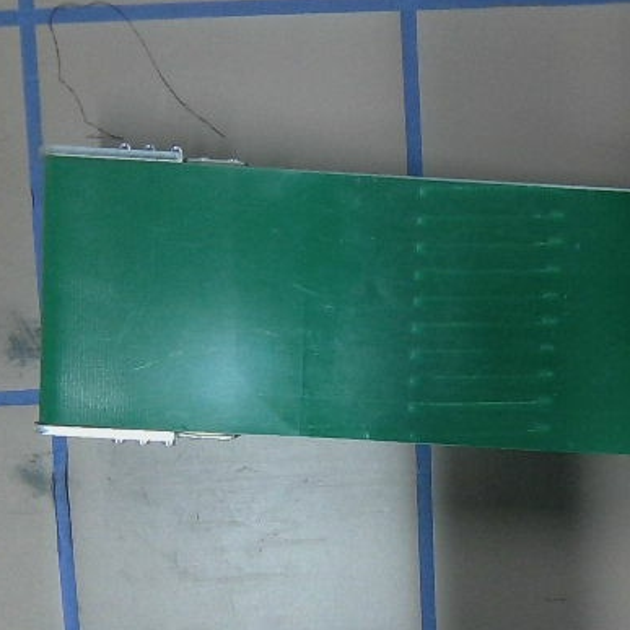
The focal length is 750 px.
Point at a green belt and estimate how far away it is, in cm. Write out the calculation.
Pixel: (231, 300)
Edge pixels: (475, 445), (488, 183)
Size in pixels = √((488 − 475)² + (445 − 183)²) = 262 px
Real size ≈ 14.8 cm
Distance from the camera = focal length × real size ÷ size in pixels = 750 × 14.8 ÷ 262 = 42.4 cm
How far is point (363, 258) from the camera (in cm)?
42.4
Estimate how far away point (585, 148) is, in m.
0.49
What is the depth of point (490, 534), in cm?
51.1
